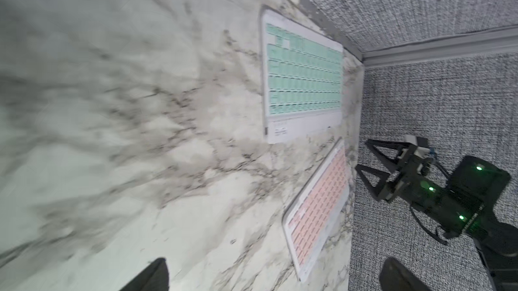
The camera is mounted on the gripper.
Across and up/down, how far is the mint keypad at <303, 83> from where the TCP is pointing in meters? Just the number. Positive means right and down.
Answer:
+0.048, -0.020
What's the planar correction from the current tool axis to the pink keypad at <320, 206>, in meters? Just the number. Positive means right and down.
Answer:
+0.095, +0.200
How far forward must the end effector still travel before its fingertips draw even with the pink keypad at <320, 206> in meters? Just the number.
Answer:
0.263
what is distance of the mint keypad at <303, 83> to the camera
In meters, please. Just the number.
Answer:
0.326
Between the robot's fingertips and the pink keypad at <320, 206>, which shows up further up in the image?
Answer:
the pink keypad at <320, 206>
